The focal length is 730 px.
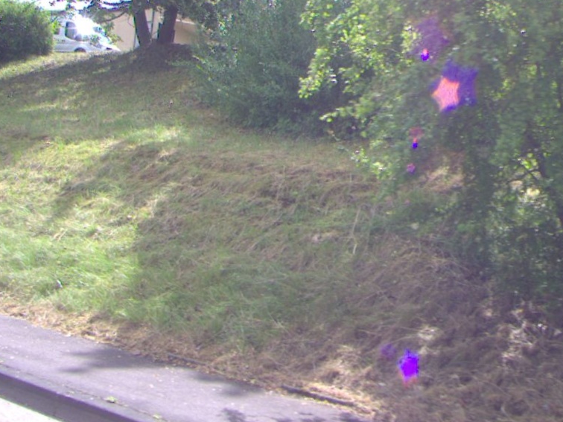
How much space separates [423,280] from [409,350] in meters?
1.05

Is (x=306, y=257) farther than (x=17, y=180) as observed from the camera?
No

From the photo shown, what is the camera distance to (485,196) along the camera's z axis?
6005mm

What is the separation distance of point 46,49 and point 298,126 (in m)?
20.4

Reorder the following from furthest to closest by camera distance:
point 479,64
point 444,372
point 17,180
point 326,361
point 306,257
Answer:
point 17,180, point 306,257, point 326,361, point 444,372, point 479,64

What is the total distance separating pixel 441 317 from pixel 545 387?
4.64ft

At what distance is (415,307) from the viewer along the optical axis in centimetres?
702

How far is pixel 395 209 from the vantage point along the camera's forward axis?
8.55 m

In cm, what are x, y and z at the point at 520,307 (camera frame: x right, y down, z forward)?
(224, 86, 658)

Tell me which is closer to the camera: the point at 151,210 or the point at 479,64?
the point at 479,64

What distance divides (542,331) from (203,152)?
7.17 meters

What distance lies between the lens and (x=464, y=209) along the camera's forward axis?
633 centimetres

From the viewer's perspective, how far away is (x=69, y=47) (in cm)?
3325

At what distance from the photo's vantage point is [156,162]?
12141mm

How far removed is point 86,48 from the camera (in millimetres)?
32664

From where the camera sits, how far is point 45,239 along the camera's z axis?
10.5 m

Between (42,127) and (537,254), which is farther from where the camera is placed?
(42,127)

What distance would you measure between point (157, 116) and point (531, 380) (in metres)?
11.9

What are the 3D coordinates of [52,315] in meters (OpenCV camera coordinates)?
(-2.44, 1.10, 8.47)

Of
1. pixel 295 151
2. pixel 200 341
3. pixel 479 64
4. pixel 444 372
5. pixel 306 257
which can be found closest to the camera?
pixel 479 64

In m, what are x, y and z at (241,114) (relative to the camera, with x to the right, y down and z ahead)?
(-0.73, -1.84, 15.08)

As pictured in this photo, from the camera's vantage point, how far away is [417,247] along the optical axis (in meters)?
7.96

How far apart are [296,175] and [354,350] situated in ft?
13.6
